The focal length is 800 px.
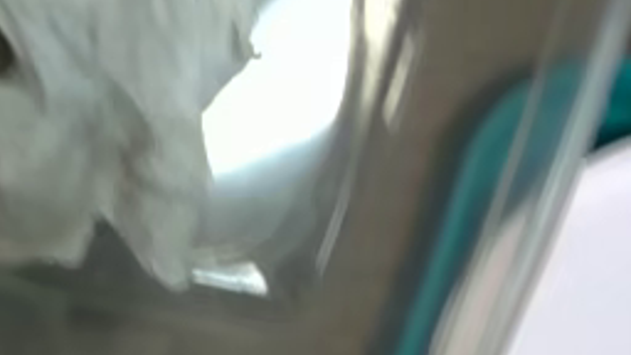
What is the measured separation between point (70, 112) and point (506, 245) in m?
0.146

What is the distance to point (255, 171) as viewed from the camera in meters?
0.270

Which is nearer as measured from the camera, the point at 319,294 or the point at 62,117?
the point at 62,117

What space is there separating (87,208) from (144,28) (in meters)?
0.060

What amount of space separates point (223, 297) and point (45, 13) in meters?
0.117

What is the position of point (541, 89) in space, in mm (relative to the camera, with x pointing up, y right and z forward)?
(29, 75, 288)

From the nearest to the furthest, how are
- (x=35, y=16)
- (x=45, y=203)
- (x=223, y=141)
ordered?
(x=35, y=16)
(x=45, y=203)
(x=223, y=141)

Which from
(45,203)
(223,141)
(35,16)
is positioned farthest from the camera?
(223,141)

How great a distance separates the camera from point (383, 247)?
0.287m

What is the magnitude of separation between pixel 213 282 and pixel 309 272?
3.4cm

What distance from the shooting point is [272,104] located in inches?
10.57

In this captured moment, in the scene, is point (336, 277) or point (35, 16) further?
point (336, 277)

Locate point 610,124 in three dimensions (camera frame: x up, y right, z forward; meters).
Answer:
(0.018, 0.100, 0.295)

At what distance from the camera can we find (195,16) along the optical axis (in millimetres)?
208

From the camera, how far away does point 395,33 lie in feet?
0.900

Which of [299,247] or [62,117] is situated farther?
[299,247]

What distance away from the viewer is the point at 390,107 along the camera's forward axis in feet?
0.912

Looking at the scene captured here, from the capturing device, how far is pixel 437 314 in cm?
28.6

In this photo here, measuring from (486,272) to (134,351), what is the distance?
12.1cm

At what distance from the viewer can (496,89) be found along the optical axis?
28.5 centimetres

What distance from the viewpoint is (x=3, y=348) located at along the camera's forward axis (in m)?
0.261

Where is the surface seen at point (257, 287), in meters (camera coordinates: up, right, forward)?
(-0.038, -0.020, 0.276)
